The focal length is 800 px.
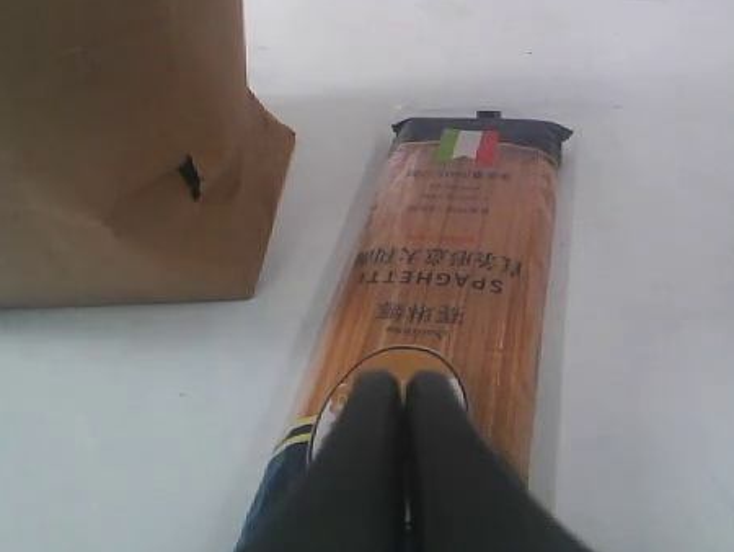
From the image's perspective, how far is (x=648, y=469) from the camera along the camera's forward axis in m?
0.281

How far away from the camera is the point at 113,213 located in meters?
0.334

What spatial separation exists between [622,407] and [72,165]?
0.746 feet

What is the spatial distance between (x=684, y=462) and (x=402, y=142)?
216 mm

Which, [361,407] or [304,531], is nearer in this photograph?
[304,531]

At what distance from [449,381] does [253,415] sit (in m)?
0.083

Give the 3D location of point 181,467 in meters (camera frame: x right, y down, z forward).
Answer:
(-0.068, 0.070, 0.306)

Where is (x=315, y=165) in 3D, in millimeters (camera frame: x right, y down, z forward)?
(-29, -62, 449)

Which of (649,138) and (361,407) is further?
(649,138)

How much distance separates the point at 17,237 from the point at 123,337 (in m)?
0.064

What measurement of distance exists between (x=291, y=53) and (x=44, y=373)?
0.301 meters

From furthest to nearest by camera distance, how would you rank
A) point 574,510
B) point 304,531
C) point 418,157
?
point 418,157, point 574,510, point 304,531

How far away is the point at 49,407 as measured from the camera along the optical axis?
1.106ft

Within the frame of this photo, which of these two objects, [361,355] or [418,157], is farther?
[418,157]

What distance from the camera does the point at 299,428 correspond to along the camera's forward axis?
294mm

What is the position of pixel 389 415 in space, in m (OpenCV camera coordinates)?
(0.003, 0.017, 0.101)

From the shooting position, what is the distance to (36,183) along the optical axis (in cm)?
31.1

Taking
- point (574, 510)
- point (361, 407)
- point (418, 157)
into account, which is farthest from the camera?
point (418, 157)

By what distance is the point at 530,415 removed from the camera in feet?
0.956

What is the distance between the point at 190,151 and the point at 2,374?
0.125 meters

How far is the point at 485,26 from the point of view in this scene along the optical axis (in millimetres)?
558

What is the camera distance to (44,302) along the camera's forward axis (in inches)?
14.58

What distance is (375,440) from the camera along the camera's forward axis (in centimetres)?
9.4
